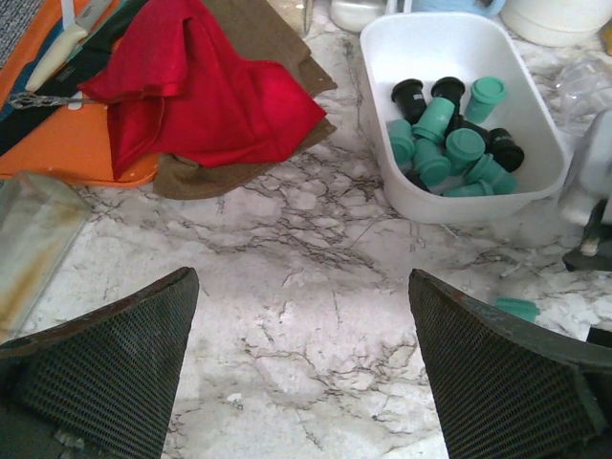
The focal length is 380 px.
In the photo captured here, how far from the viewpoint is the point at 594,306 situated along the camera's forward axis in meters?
0.332

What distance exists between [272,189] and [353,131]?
0.117 m

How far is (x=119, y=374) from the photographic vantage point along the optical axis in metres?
0.087

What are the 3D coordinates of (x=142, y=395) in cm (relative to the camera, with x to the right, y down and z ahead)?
(-4.4, 4.4, 10.0)

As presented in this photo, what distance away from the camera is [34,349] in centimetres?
6.9

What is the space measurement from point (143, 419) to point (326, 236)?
10.56 inches

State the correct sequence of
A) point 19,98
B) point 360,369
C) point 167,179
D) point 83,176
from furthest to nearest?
point 19,98
point 83,176
point 167,179
point 360,369

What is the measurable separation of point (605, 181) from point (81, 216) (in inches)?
15.55

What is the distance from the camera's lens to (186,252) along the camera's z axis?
0.348m

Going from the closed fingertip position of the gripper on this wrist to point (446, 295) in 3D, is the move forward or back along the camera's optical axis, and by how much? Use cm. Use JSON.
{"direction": "back", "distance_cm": 3.8}

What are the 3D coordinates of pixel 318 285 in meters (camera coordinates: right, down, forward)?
(0.012, 0.049, 0.336)

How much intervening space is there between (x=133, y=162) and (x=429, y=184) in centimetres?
29.6

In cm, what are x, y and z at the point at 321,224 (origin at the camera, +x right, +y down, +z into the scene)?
(1.6, -0.7, 36.4)

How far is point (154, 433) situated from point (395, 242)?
0.284 metres

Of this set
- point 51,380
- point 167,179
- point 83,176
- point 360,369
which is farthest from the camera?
point 83,176

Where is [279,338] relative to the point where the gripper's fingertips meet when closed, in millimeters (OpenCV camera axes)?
(-16, 73, 165)

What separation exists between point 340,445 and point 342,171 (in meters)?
0.250

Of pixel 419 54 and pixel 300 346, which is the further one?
pixel 419 54

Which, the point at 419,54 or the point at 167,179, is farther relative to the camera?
the point at 419,54

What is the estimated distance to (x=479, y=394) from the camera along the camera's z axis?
0.090 meters

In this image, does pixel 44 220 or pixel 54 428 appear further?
pixel 44 220

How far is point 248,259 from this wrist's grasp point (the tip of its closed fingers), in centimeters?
20.2

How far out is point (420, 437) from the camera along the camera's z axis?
28.3cm

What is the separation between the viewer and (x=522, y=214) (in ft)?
1.225

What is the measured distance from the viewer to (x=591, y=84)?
1.491 feet

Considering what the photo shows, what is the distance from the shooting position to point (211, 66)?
28.9cm

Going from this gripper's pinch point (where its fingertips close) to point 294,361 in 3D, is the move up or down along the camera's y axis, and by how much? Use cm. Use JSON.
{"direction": "down", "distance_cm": 8.9}
